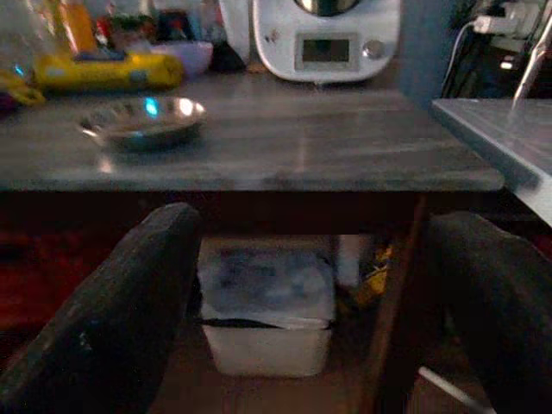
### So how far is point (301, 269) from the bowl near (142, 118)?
56.1 centimetres.

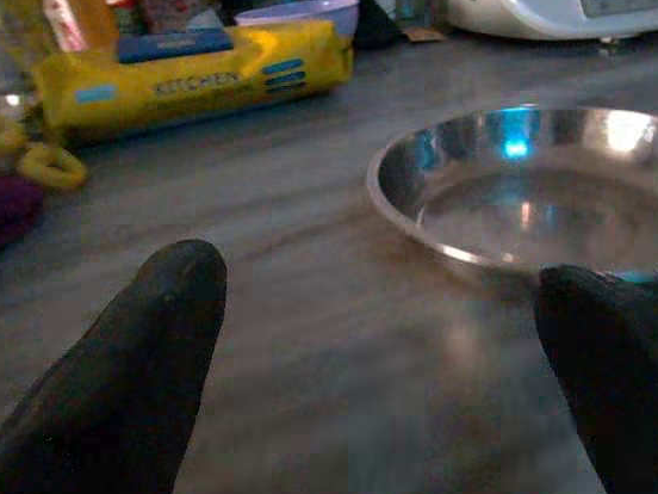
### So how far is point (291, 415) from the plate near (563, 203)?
15.3 centimetres.

